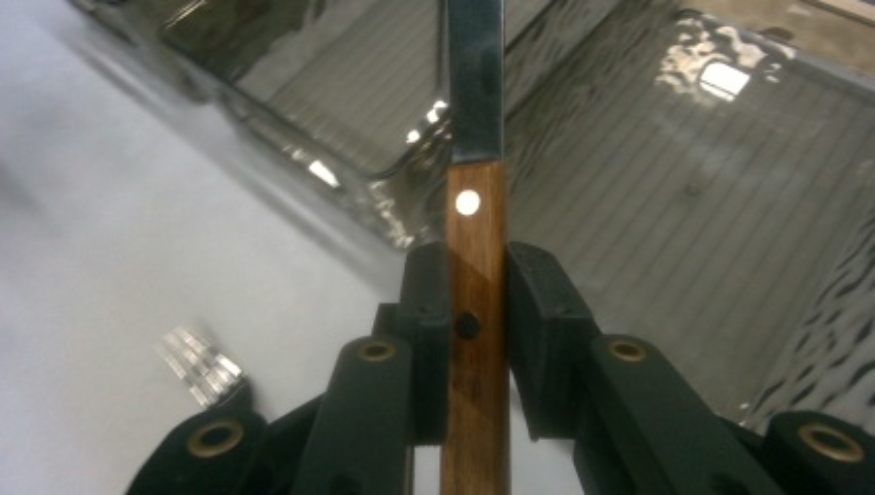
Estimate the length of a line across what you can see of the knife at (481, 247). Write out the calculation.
Actual size ≈ 1.1 cm
Edge pixels: (448, 247), (504, 247)
Apparent size = 504 − 448 = 56 px
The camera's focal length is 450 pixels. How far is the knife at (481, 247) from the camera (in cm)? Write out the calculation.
Depth = focal length × actual size / apparent size = 450 × 1.1 / 56 = 8.8 cm
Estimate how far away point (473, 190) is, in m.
0.086
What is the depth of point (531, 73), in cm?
20.3
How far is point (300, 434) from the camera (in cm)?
6.5
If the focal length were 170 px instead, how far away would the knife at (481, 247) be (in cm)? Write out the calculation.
Depth = focal length × actual size / apparent size = 170 × 1.1 / 56 = 3.3 cm
